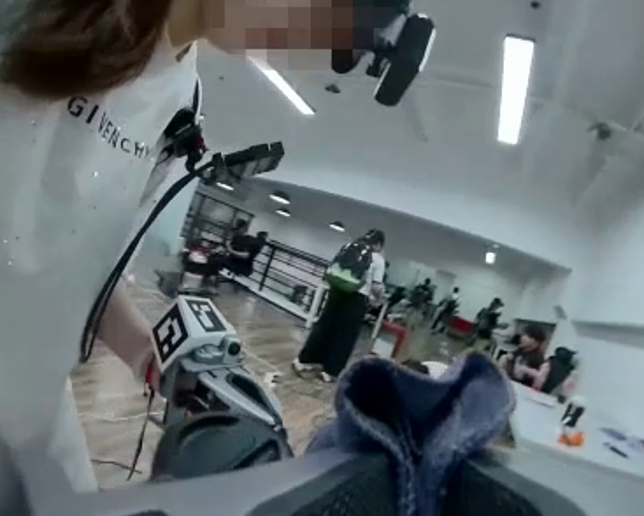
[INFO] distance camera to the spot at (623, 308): 125.7 centimeters.
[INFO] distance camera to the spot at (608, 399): 107.0 centimeters.
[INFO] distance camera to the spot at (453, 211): 366.1 centimeters.
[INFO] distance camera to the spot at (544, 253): 280.6 centimeters.
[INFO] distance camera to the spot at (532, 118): 218.1 centimeters.
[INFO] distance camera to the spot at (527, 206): 306.1 centimeters.
